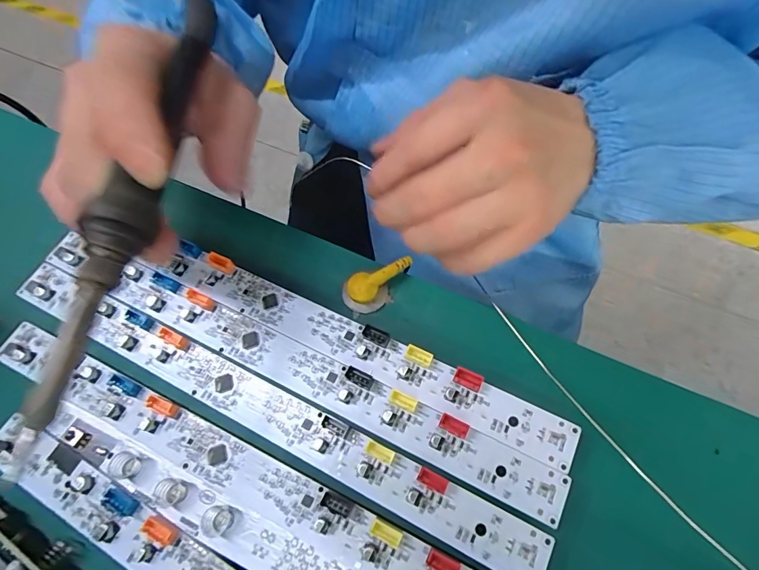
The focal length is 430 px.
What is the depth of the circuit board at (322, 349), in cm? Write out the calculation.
Endpoints: (130, 266), (570, 491)
Real span ~ 24.1 cm
Apparent span = sqrt((570 - 130)**2 + (491 - 266)**2) = 494 px
Depth = focal length * real span / apparent span = 430 * 24.1 / 494 = 21.0 cm
